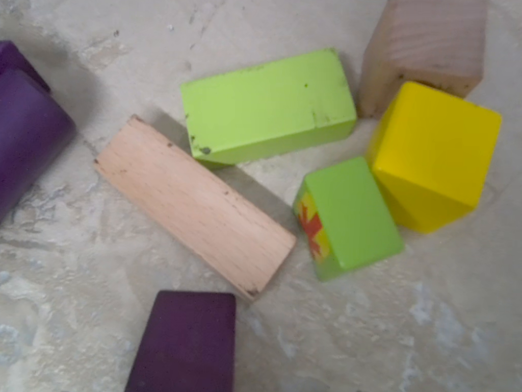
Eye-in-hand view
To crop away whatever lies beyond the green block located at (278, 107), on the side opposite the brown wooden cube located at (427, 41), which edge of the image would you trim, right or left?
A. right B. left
B

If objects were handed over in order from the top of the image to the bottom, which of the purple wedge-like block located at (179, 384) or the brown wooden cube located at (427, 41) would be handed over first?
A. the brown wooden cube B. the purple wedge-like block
A

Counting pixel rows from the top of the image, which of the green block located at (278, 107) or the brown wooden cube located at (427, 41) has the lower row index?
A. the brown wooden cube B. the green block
A

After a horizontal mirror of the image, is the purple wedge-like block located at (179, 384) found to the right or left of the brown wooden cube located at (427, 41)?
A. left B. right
B

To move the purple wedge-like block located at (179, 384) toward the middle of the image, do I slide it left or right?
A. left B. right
B

